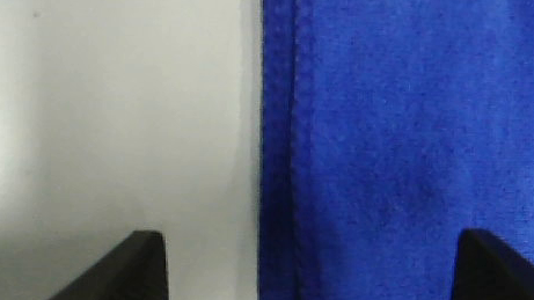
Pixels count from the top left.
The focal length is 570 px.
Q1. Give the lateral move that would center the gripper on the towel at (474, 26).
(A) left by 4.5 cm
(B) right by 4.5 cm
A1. B

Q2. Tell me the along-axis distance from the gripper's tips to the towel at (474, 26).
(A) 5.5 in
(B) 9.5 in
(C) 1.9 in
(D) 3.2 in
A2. C

